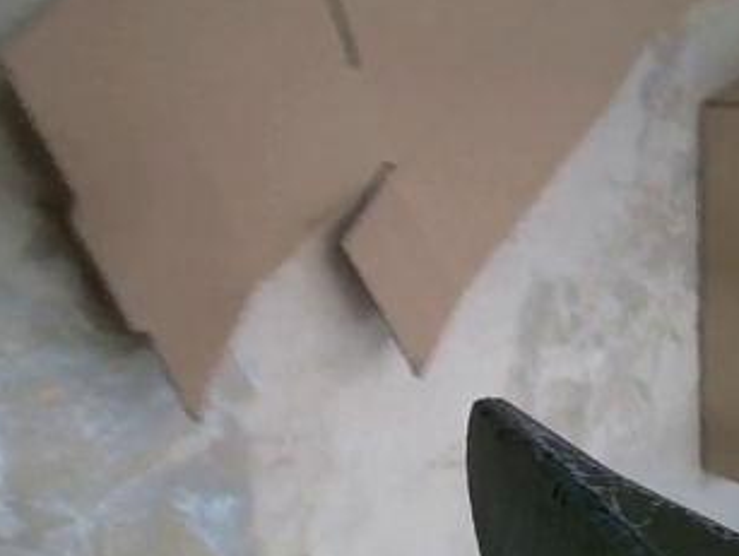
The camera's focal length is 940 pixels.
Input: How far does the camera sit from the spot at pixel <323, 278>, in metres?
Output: The camera is 0.252 metres from the spot at pixel <323, 278>.
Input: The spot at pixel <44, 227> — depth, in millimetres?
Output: Somewhere near 182 millimetres.
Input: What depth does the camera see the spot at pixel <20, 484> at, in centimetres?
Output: The spot at pixel <20, 484> sits about 18.5 centimetres away.
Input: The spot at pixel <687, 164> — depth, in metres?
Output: The spot at pixel <687, 164> sits about 0.446 metres away.
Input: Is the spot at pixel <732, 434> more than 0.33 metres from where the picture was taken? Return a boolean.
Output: true
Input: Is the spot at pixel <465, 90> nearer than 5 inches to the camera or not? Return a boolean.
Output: false
